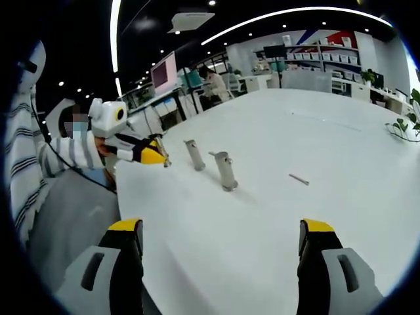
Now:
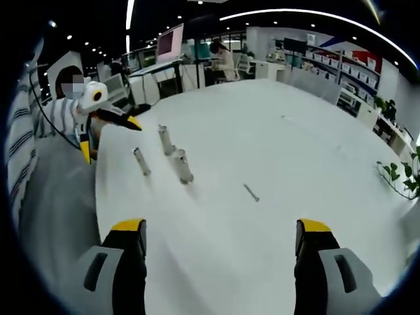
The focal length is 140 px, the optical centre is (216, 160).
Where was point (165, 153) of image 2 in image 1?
[195, 169]
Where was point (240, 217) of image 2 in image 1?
[300, 203]
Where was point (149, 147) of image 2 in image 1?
[175, 168]
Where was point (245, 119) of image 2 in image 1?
[262, 124]
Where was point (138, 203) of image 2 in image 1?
[181, 223]
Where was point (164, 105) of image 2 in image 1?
[176, 130]
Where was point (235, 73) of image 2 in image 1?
[229, 93]
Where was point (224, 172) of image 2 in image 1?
[266, 170]
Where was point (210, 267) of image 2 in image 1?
[291, 264]
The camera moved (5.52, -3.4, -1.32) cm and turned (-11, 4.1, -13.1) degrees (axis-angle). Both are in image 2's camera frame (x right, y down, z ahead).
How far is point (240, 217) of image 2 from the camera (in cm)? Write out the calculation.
Same point in image 1: (300, 203)
Lens distortion: too large to triangulate
Estimated depth ≈ 19.3 cm
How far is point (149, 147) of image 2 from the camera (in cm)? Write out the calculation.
Same point in image 1: (175, 168)
Lens distortion: too large to triangulate
Estimated depth ≈ 32.2 cm
